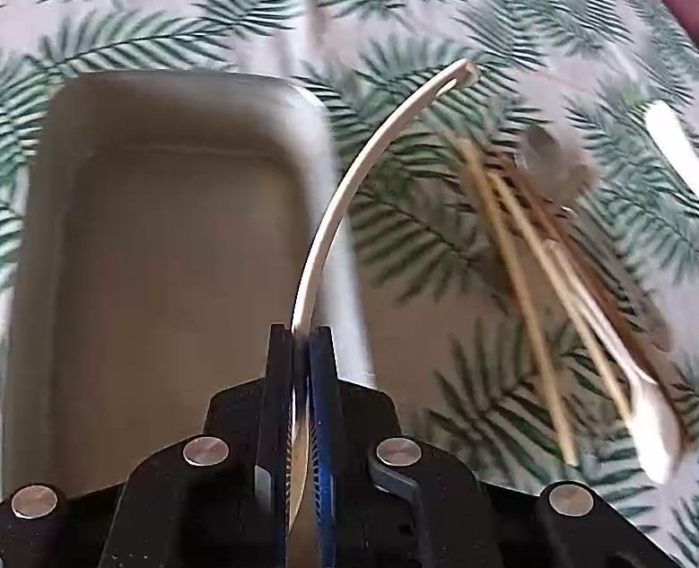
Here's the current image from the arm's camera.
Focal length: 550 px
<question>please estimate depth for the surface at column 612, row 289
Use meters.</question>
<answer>About 0.309 meters from the camera.</answer>
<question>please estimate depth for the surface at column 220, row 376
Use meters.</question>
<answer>About 0.224 meters from the camera.</answer>
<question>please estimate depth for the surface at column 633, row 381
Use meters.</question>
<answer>About 0.274 meters from the camera.</answer>
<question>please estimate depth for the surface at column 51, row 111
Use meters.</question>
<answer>About 0.194 meters from the camera.</answer>
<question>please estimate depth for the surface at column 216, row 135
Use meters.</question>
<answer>About 0.255 meters from the camera.</answer>
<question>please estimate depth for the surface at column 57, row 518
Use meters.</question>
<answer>About 0.065 meters from the camera.</answer>
